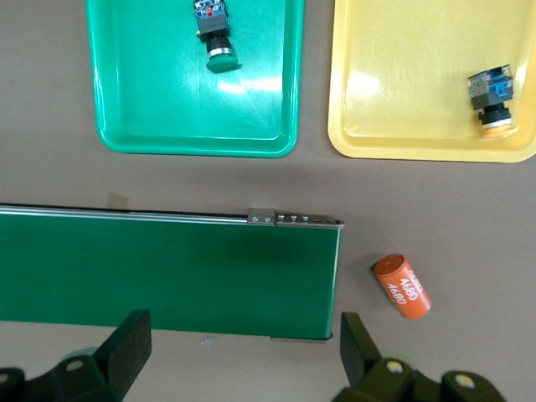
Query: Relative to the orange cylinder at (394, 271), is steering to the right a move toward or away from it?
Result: toward
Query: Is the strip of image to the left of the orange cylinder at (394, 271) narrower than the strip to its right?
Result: no
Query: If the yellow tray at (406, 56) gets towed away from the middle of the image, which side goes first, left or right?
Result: right
